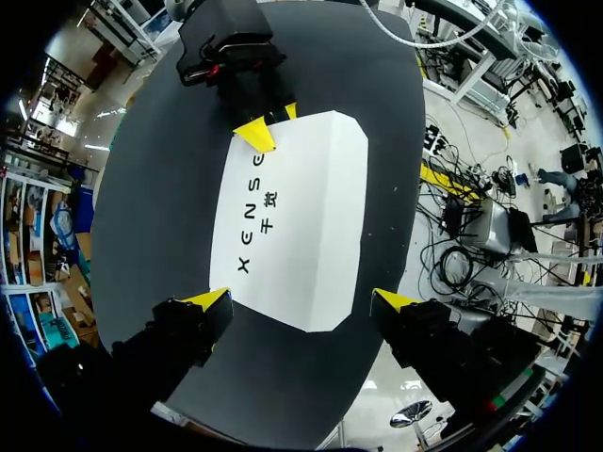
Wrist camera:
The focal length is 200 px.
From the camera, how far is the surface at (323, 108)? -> 25.8 cm.
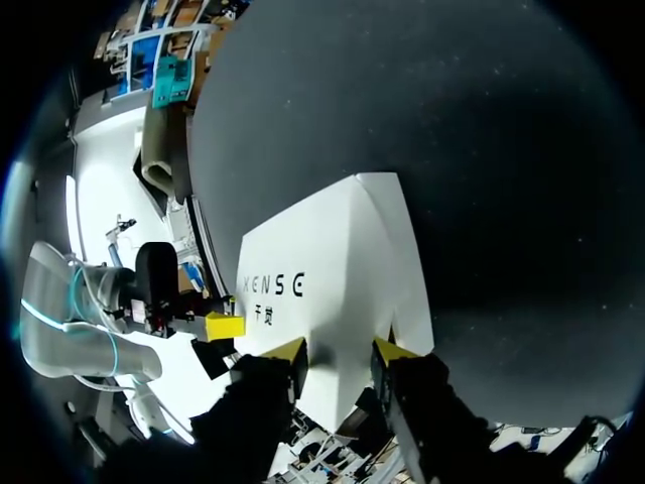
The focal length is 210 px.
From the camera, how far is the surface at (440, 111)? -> 9.3 cm.
